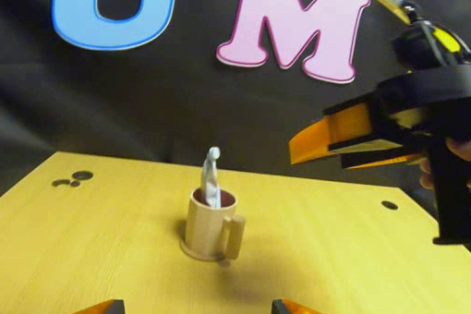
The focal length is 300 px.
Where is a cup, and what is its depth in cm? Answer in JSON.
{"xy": [213, 236], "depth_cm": 46.5}
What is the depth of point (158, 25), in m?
0.574
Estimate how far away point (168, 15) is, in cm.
56.3
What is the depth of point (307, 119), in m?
0.731
